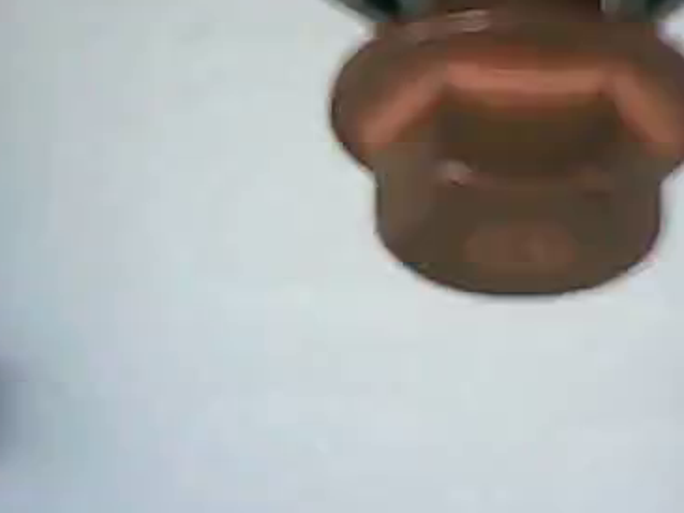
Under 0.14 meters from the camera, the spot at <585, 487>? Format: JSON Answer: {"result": false}
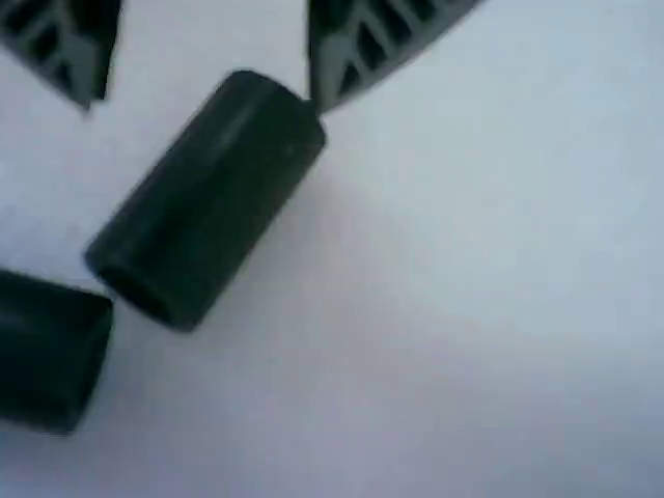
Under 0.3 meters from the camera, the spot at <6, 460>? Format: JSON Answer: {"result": true}
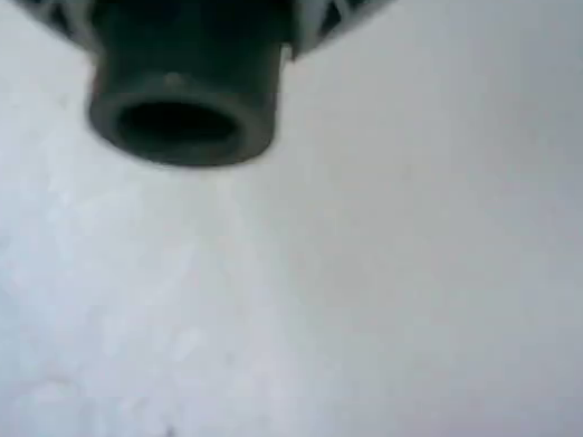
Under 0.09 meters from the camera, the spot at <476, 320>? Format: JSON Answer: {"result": false}
